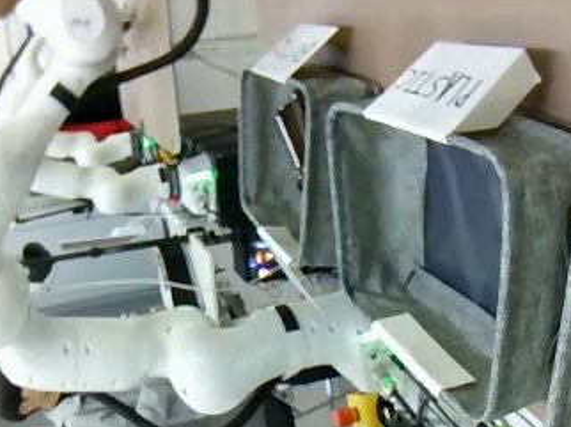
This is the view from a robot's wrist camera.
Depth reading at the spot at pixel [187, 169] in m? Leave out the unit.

2.068

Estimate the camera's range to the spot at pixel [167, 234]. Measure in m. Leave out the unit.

2.396

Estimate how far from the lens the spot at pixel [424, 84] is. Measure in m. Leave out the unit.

0.522

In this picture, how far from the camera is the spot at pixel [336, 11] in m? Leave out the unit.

0.804

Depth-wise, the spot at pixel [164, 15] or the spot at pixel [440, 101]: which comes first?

spot at pixel [440, 101]

